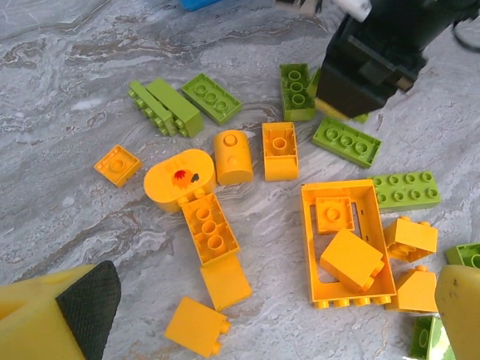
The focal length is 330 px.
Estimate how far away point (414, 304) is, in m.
0.24
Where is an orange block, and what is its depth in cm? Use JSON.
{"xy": [416, 285], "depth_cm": 25.0}
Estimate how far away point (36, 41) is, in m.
0.40
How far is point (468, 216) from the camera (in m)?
0.31
